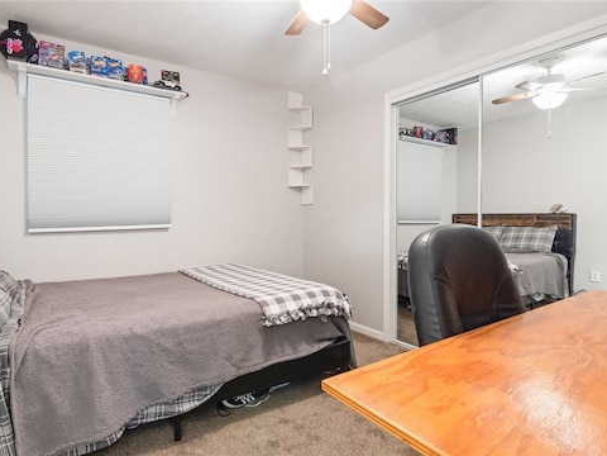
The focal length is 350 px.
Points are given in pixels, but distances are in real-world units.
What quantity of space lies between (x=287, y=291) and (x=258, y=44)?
2.04 meters

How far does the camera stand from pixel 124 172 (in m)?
2.99

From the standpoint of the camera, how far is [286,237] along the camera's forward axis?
13.2 feet

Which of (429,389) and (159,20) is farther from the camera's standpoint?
(159,20)

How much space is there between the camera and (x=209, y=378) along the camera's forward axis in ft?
5.88

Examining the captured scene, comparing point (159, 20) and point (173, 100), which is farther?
point (173, 100)

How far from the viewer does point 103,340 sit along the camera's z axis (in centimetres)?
155

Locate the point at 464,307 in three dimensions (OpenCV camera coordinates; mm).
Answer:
(530, 261, 1183)

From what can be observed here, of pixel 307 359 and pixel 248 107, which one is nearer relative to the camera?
pixel 307 359

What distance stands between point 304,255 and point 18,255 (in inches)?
105

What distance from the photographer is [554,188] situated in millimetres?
2214

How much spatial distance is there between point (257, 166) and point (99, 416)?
2.78 metres

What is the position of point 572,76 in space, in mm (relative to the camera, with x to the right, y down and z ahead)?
(1556, -878, 2108)

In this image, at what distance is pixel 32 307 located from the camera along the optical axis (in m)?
1.88

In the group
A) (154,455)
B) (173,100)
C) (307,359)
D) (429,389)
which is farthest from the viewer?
(173,100)

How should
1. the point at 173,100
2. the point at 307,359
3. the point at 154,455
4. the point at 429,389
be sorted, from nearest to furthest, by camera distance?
the point at 429,389 < the point at 154,455 < the point at 307,359 < the point at 173,100

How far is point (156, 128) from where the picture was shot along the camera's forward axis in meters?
3.15

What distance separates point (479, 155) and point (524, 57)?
64cm

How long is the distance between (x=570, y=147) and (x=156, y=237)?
10.4ft

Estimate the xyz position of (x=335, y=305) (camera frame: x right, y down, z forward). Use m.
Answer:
(0.20, 0.50, 2.26)

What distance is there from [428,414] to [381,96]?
9.89 ft

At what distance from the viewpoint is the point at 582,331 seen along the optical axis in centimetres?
104

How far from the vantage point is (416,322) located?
1.17 metres
